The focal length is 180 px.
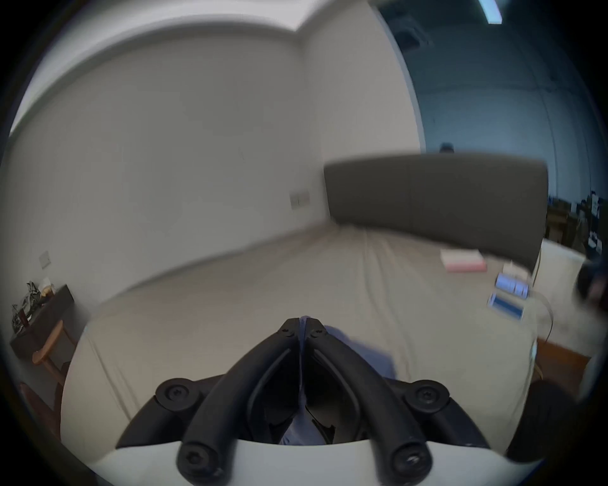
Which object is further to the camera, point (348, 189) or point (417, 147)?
point (348, 189)

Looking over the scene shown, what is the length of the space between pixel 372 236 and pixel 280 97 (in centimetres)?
123.4

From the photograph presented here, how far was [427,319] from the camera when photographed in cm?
39.1

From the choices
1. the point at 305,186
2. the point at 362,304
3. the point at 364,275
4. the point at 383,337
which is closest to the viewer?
the point at 383,337

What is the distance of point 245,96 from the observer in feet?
3.104

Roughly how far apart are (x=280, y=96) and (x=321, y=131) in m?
0.442

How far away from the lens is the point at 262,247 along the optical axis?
1.118m

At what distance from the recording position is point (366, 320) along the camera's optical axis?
44.7 centimetres

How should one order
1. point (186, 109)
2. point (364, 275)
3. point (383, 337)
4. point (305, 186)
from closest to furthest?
point (383, 337) → point (364, 275) → point (186, 109) → point (305, 186)

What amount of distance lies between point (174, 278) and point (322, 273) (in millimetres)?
843

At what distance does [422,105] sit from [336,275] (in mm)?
4089

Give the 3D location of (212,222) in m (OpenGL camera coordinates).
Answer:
(-0.595, 0.135, -1.060)

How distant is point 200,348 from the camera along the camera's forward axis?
405mm

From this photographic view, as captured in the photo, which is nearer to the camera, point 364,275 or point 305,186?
point 364,275

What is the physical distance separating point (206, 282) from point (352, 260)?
2.279 ft

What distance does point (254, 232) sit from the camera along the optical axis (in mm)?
1241

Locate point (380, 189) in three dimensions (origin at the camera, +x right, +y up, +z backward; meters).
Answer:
(0.462, 0.330, -1.003)

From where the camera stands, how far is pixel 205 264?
3.256ft

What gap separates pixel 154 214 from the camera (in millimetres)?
832

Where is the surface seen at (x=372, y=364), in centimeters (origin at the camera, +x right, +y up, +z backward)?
(14.7, -26.3, -31.7)

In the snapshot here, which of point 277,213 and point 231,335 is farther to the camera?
point 277,213

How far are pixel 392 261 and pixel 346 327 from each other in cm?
41.1

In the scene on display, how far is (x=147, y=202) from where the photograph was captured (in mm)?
792
